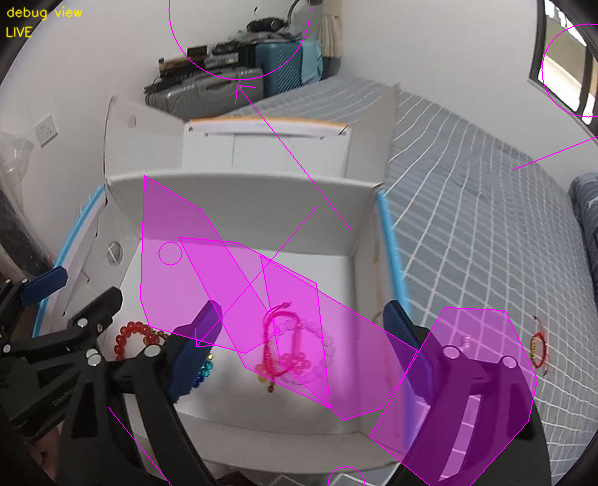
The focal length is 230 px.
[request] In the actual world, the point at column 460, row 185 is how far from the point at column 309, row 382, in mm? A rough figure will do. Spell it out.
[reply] Five hundred eighty-two millimetres
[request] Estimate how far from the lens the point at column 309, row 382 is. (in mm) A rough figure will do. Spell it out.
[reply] Two hundred six millimetres
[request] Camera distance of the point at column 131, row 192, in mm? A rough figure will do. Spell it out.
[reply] Two hundred twenty-one millimetres
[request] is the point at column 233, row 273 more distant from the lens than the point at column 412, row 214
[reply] No
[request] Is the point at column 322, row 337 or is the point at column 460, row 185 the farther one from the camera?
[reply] The point at column 460, row 185
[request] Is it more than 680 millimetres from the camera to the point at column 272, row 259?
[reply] No
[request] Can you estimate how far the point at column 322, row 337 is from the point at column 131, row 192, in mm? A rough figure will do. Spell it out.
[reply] Two hundred ninety millimetres
